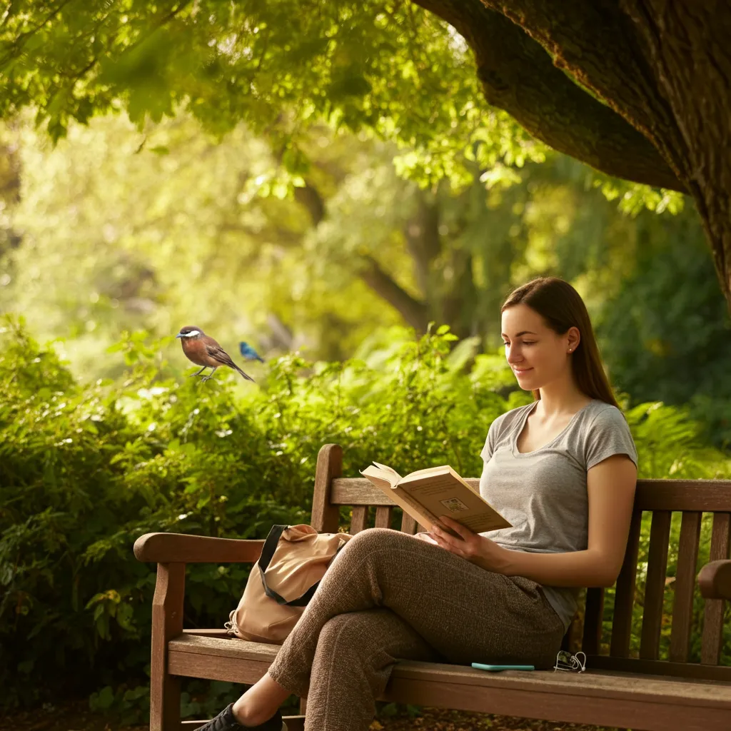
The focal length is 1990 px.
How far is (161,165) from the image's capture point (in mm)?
38187

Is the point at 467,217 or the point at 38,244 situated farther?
the point at 38,244

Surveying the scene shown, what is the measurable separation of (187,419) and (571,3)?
3.39 meters

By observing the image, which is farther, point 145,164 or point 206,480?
point 145,164

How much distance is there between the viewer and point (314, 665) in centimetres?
530

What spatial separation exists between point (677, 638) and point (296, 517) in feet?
11.1

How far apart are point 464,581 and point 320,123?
32.3 metres

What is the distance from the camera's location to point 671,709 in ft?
15.0

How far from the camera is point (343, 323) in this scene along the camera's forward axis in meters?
47.9

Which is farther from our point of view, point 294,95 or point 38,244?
point 38,244

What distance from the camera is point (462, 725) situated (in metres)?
9.08

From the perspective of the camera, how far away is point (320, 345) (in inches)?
1834

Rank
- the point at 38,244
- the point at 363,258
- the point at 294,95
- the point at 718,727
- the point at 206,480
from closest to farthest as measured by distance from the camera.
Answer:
the point at 718,727
the point at 206,480
the point at 294,95
the point at 363,258
the point at 38,244

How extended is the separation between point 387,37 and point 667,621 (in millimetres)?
3513

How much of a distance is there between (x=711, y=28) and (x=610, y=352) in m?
25.0

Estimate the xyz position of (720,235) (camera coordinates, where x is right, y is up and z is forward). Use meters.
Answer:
(1.24, 0.45, 6.94)

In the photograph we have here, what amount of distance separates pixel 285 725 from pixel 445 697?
1.03m

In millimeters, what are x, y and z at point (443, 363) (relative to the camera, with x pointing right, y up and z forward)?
(388, 12, 9875)

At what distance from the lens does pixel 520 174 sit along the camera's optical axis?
29266mm

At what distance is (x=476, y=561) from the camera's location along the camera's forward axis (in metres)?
5.63

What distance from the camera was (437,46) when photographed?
1261cm

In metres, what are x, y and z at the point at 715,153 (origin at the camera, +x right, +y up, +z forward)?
(1.18, 0.71, 6.68)

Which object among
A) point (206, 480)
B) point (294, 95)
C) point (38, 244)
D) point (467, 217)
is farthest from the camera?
point (38, 244)
